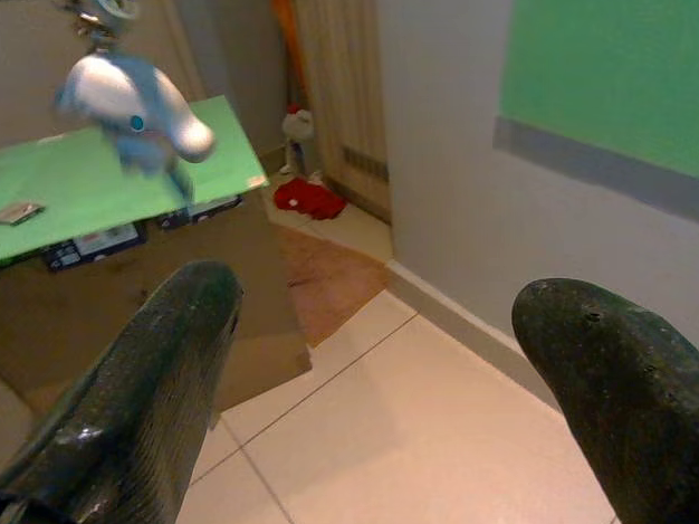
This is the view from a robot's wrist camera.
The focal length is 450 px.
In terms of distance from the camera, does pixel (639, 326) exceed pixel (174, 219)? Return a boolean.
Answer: False
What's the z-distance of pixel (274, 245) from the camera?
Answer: 774 millimeters
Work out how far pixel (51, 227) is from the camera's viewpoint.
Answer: 625 millimeters
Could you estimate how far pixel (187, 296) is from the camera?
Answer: 77 millimeters
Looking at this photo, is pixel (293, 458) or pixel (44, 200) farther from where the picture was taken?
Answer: Pixel (293, 458)
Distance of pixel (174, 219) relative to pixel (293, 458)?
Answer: 522 millimeters
